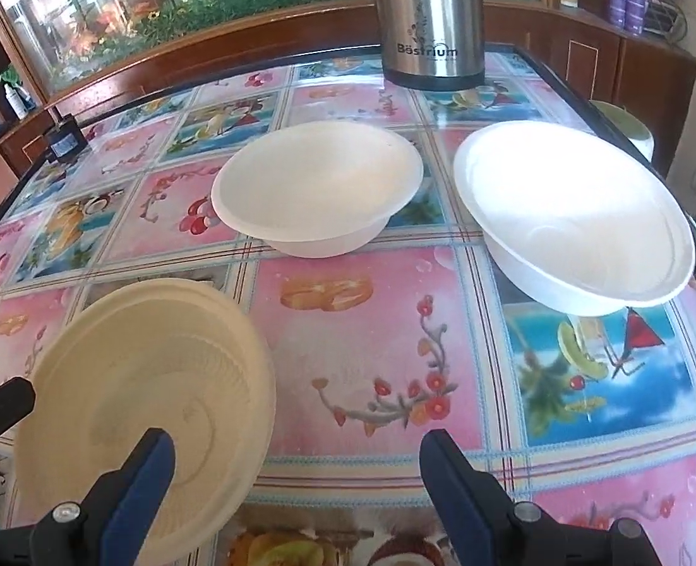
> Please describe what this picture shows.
The picture shows three bowls, two white and one beige, on a table with a colourful patterned covering, with dark gripper fingers in the foreground and a metallic cylinder at the far end.
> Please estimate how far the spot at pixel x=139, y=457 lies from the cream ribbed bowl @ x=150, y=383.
approximately 130 mm
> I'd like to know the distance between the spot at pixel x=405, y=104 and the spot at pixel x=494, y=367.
approximately 298 mm
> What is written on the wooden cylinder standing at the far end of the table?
The cylinder is metallic rather than wooden, and it bears the word "Böstrium".
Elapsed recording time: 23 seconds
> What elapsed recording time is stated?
23 seconds
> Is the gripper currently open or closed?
The gripper is open, with its fingers spread apart.
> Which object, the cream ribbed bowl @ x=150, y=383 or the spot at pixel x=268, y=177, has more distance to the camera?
the spot at pixel x=268, y=177
